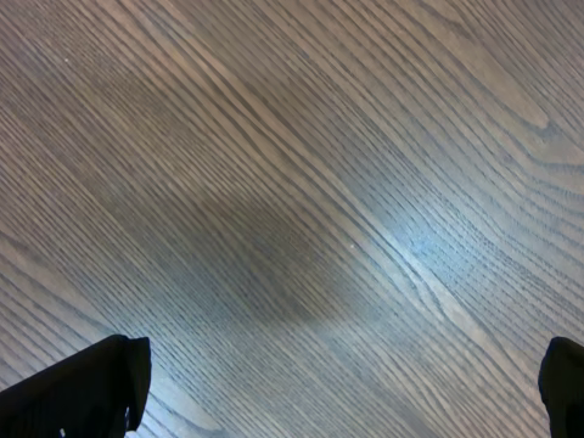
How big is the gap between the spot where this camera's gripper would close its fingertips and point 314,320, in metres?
0.155

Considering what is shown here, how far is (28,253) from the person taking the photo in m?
0.254

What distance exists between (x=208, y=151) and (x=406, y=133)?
0.123 metres

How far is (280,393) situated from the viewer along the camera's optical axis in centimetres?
24.9

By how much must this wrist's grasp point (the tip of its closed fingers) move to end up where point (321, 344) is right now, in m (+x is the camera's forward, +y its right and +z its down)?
(0.152, 0.011, 0.045)

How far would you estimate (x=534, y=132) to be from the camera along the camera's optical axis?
237 millimetres

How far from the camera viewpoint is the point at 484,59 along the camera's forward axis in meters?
0.238

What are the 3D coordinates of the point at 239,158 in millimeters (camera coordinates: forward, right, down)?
(247, -32, -37)

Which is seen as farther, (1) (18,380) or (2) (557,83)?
(1) (18,380)

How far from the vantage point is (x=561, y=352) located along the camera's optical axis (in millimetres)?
81

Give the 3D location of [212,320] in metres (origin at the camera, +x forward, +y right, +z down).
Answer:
(0.250, -0.049, 0.063)

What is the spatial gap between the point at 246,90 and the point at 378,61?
0.276 feet

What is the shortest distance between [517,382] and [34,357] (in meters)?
0.305

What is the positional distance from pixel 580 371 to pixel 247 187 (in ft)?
0.653

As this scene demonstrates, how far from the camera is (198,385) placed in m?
0.252

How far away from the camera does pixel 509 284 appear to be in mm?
241

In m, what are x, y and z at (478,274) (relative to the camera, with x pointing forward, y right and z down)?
(0.242, 0.119, 0.035)

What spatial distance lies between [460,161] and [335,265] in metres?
0.103

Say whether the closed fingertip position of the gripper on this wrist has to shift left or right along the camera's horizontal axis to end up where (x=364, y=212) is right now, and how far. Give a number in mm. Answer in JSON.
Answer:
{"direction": "right", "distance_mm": 37}

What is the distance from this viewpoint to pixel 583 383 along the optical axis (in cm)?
7.2

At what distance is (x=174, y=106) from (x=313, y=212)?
10.6cm

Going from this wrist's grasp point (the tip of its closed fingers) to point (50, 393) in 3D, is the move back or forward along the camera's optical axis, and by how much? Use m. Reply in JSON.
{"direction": "back", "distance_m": 0.024}

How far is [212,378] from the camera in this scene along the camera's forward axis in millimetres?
251
